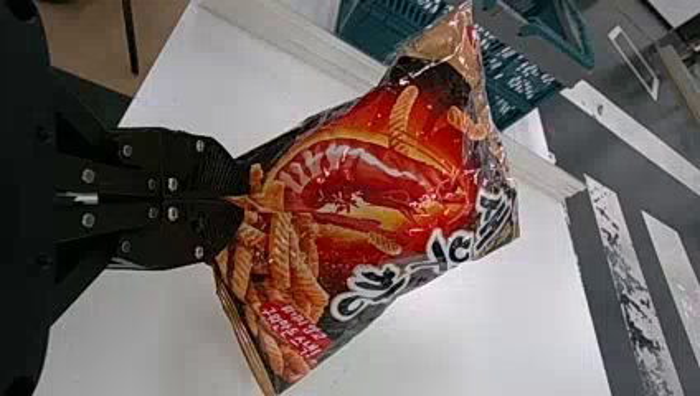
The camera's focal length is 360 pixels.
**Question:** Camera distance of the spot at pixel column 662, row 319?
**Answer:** 2.23 m.

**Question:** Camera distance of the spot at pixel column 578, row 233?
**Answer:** 2.15 m.

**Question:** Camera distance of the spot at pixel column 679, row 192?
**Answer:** 3.55 m.

